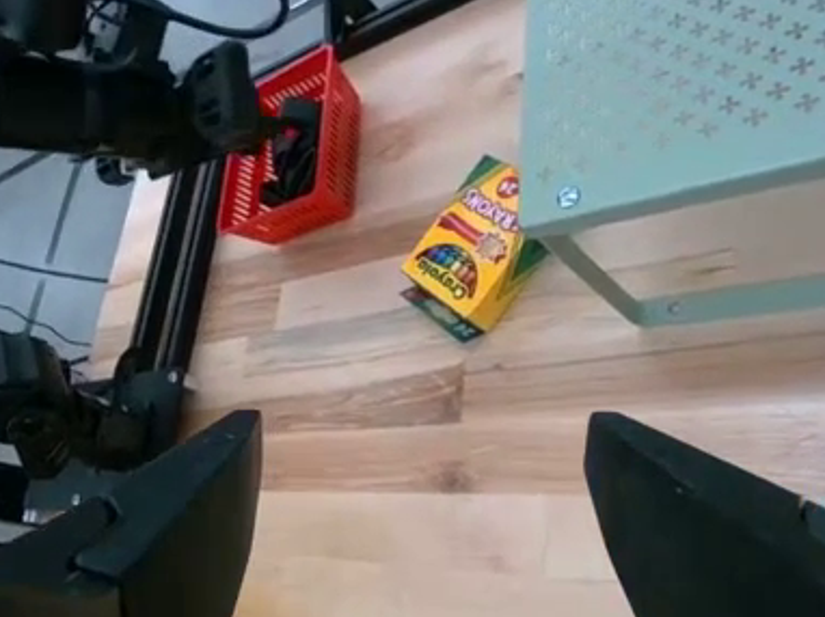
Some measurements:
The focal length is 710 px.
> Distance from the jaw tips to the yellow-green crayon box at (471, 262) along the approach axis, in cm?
33.7 cm
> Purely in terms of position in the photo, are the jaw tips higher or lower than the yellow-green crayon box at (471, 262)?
Lower
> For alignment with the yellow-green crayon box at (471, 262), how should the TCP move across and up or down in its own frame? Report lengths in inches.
Right: 2.4 in, then down: 2.7 in
